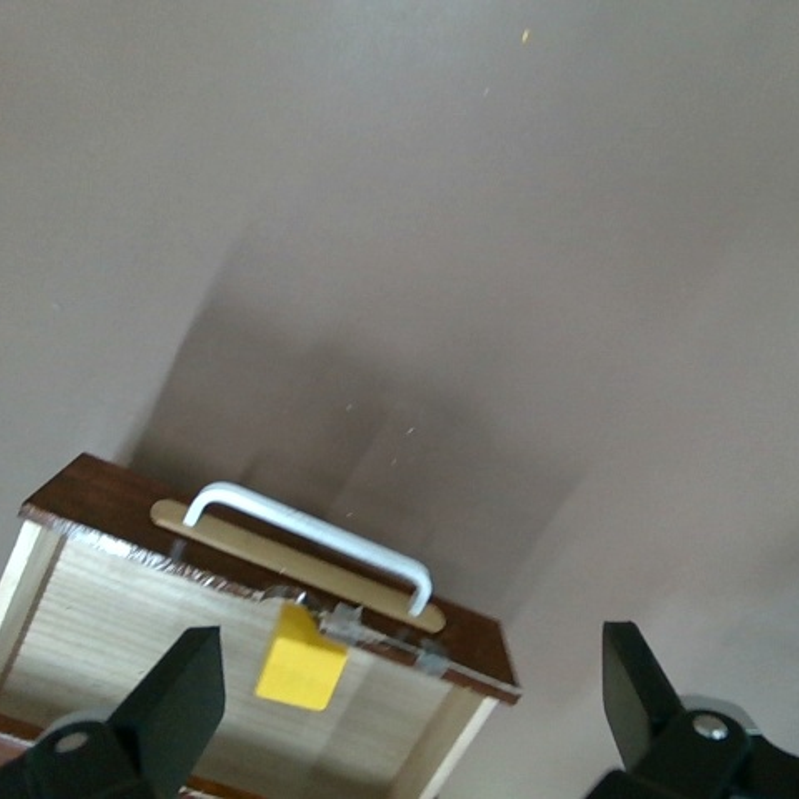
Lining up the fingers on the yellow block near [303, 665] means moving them 8.7 centimetres to the left and 14.0 centimetres down.
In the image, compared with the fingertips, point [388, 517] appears higher.
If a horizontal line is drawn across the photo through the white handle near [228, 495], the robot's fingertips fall below it.
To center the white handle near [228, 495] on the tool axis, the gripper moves 12.8 centimetres to the left and 2.5 centimetres down.
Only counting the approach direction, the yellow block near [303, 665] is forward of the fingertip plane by 24.0 centimetres.
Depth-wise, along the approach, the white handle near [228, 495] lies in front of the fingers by 23.3 centimetres.
